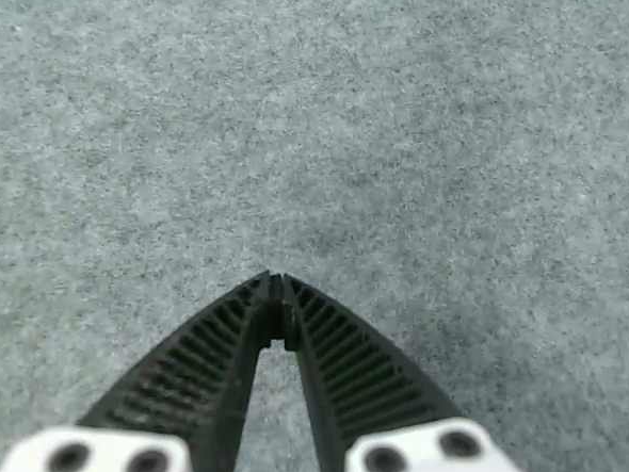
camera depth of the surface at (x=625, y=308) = 18 cm
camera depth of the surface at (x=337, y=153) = 20 cm
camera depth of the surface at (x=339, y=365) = 10 cm
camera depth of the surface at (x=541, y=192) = 20 cm
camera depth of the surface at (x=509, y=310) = 18 cm
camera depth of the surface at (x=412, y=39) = 22 cm
